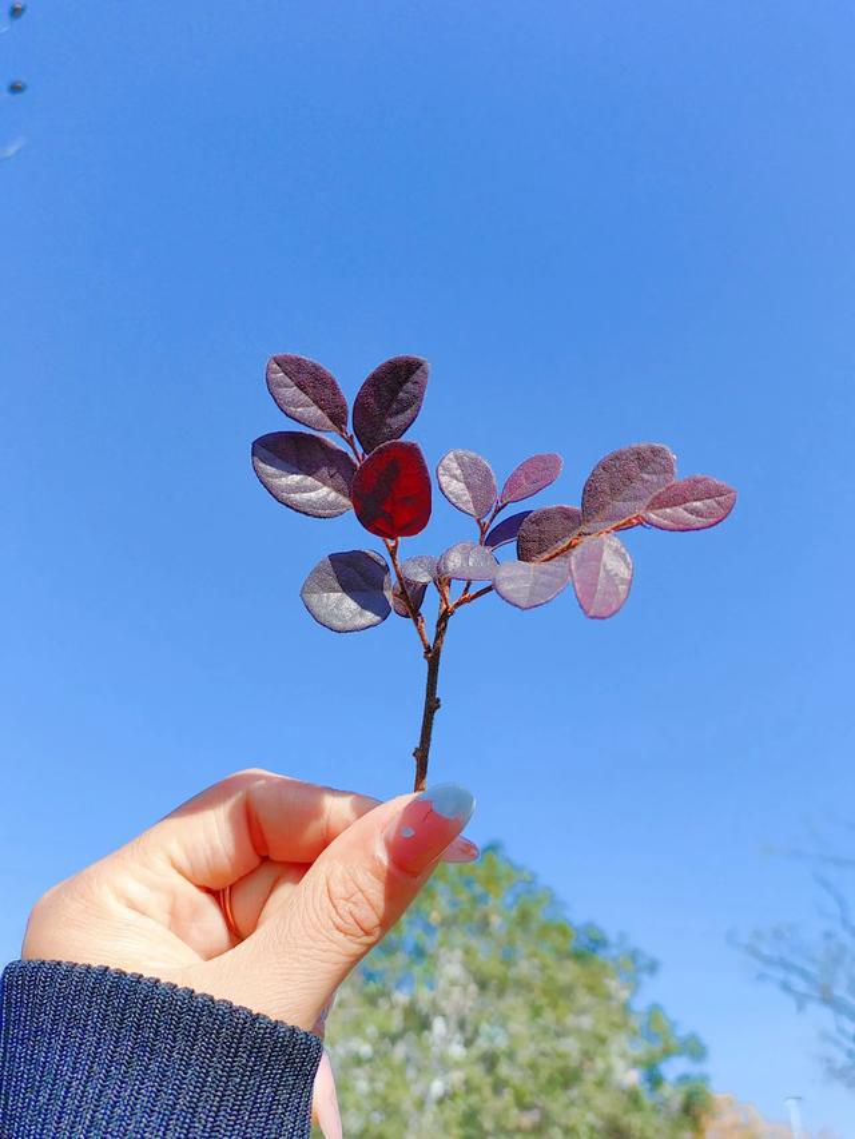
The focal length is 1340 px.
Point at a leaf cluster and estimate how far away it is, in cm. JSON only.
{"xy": [473, 492], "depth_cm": 28.7}
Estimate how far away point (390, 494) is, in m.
0.27
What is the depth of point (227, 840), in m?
0.35
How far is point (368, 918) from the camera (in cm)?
30.1
